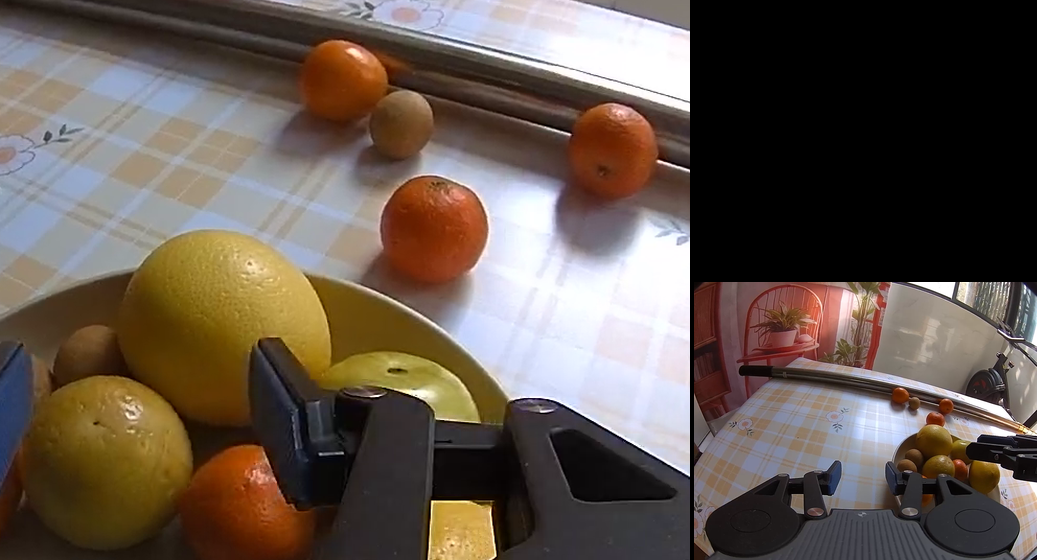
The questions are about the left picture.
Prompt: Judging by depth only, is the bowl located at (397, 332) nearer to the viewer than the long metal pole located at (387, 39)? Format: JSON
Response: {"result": true}

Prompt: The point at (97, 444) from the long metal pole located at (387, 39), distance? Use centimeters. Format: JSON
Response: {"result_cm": 23.9}

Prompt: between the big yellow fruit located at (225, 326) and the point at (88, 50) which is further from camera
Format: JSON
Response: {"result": "point at (88, 50)"}

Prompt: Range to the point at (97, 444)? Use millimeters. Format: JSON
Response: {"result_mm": 180}

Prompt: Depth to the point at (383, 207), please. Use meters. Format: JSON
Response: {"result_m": 0.310}

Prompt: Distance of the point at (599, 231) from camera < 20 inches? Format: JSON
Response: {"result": true}

